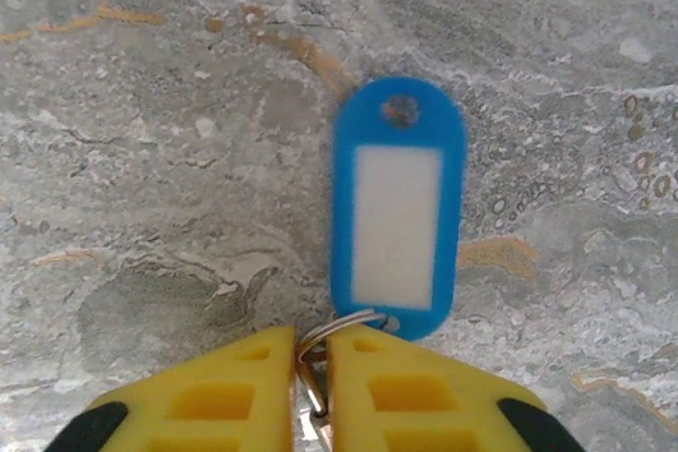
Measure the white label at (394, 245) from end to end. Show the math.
Actual size ≈ 3.1 cm
Edge pixels: (391, 306), (399, 148)
Size in pixels = √((399 − 391)² + (306 − 148)²) = 158 px
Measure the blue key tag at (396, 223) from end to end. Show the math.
Actual size ≈ 4.6 cm
Edge pixels: (393, 316), (403, 78)
Size in pixels = √((403 − 393)² + (316 − 78)²) = 238 px
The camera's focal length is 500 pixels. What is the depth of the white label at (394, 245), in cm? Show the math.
Distance = focal length × actual size ÷ size in pixels = 500 × 3.1 ÷ 158 = 9.8 cm
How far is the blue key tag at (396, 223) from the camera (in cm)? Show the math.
Distance = focal length × actual size ÷ size in pixels = 500 × 4.6 ÷ 238 = 9.7 cm
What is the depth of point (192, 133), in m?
0.084
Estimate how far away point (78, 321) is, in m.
0.088
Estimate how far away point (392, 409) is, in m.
0.073
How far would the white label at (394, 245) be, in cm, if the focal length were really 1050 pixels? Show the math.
Distance = focal length × actual size ÷ size in pixels = 1050 × 3.1 ÷ 158 = 20.6 cm
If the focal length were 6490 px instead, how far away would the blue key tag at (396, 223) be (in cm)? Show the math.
Distance = focal length × actual size ÷ size in pixels = 6490 × 4.6 ÷ 238 = 125.4 cm
